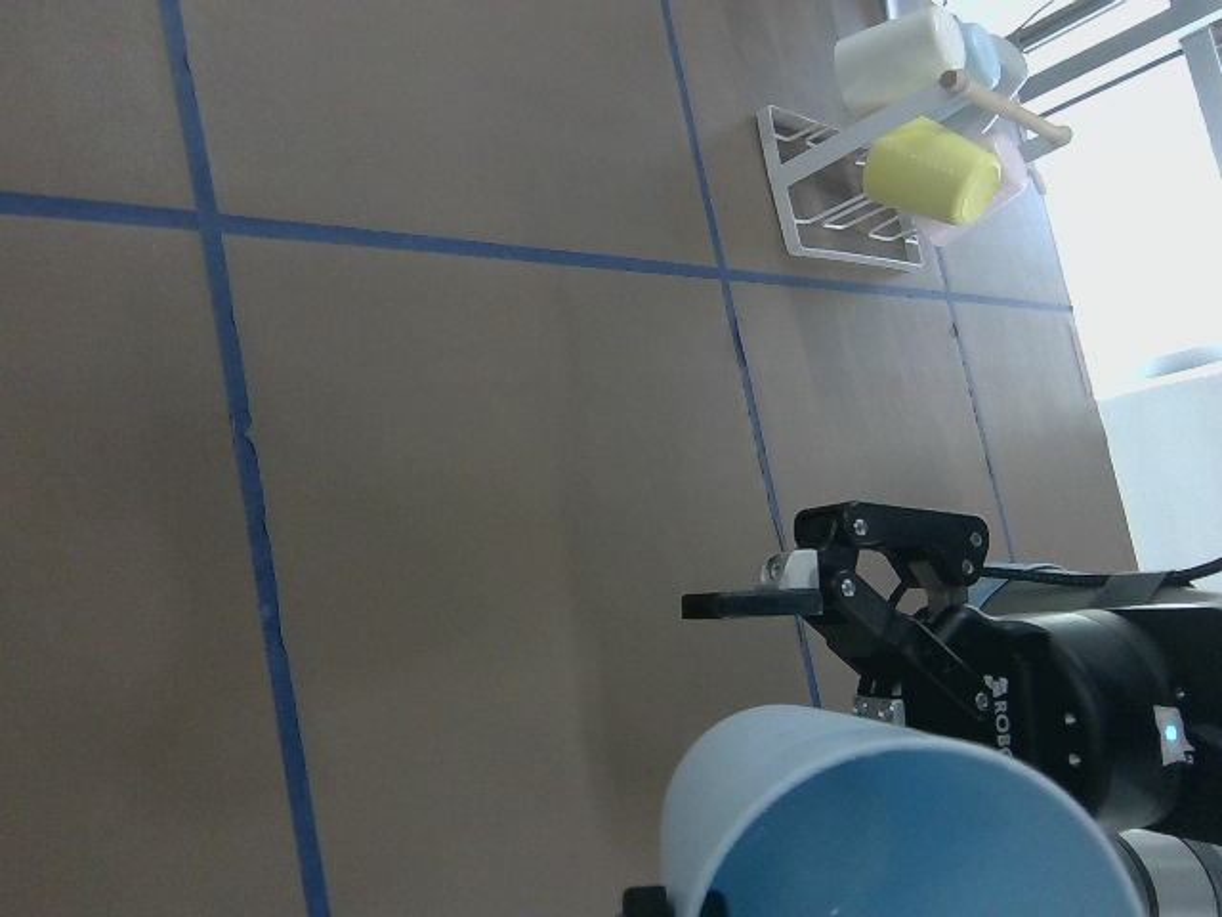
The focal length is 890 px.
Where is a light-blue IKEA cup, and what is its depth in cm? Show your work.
Pixel: (892, 831)
Opposite edges: (665, 810), (1083, 810)
Apparent size = 1083 - 665 = 418 px
Actual size ≈ 9.7 cm
Depth = focal length × actual size / apparent size = 890 × 9.7 / 418 = 20.7 cm
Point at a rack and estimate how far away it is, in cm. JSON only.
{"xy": [829, 218], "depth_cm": 81.5}
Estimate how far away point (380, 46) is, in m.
0.511
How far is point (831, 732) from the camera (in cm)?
20.2
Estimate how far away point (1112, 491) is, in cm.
121.5
